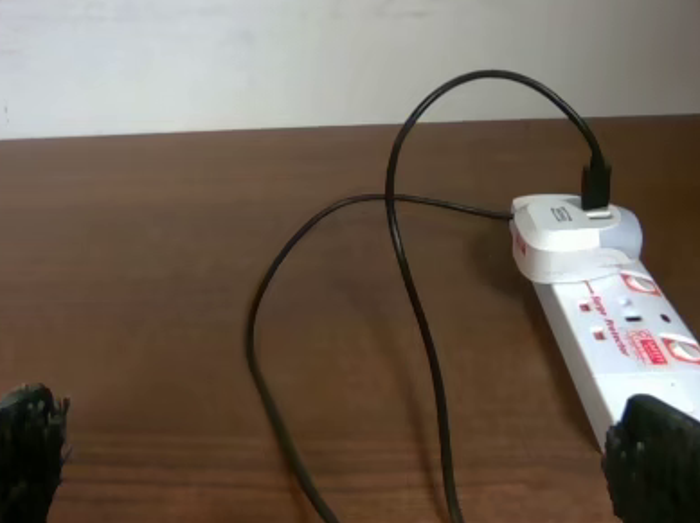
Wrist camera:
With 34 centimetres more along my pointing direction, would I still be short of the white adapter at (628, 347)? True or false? false
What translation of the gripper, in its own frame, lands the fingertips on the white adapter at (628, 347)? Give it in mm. 144 millimetres to the right; 117 millimetres down; 168 millimetres forward
